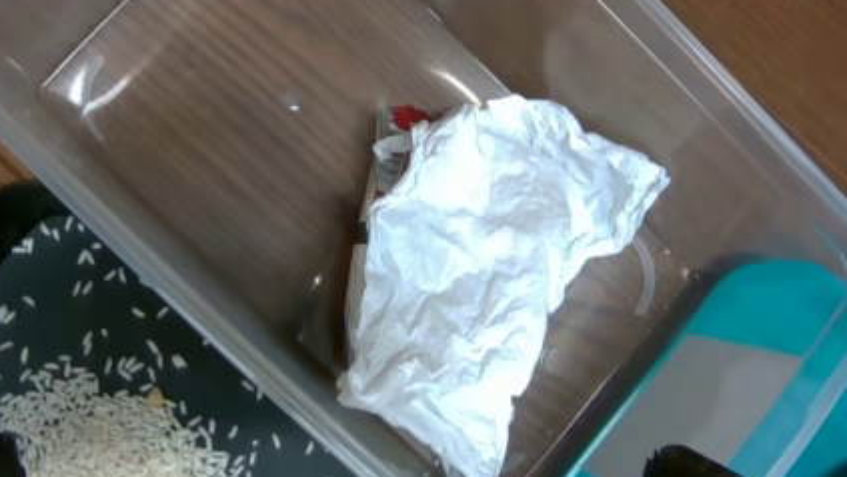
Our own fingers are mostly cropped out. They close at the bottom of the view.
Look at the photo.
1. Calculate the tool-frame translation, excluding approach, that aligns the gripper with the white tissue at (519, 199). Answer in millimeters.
In gripper coordinates, pointing the fingers straight at the white tissue at (519, 199) calls for a shift of 78 millimeters to the right and 33 millimeters down.
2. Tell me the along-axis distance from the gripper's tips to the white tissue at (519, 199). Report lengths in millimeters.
To be level with the white tissue at (519, 199), the gripper must still advance 185 millimeters.
